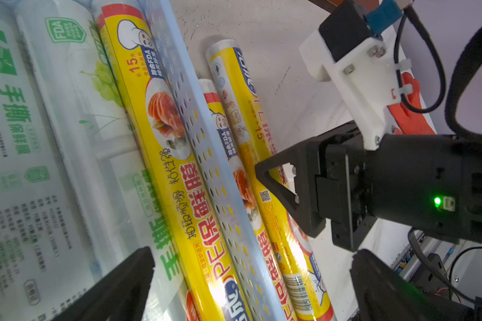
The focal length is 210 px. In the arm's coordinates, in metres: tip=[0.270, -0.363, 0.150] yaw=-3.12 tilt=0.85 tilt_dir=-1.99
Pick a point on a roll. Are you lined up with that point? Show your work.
Roll: pixel (40, 262)
Going straight down, the gripper lands at: (211, 237)
Offset right in the image: about -0.102 m
Offset up in the image: about -0.007 m
Image right, in the arm's axes = (cos(yaw), sin(yaw)) = (cos(-3.12), sin(-3.12)) = (-1.000, -0.022)
Image up, in the arm's axes = (-sin(yaw), cos(yaw)) = (0.022, -1.000)
Move = offset right * image right + offset up * image up = -0.102 * (-1.000, -0.022) + (-0.007) * (0.022, -1.000) = (0.102, 0.009) m
New position = tip + move = (0.270, -0.363) + (0.102, 0.009) = (0.372, -0.354) m
Length of the move = sqrt(0.102^2 + 0.009^2) = 0.102 m
Lined up (within 0.02 m)? 0.102 >= 0.02, so no
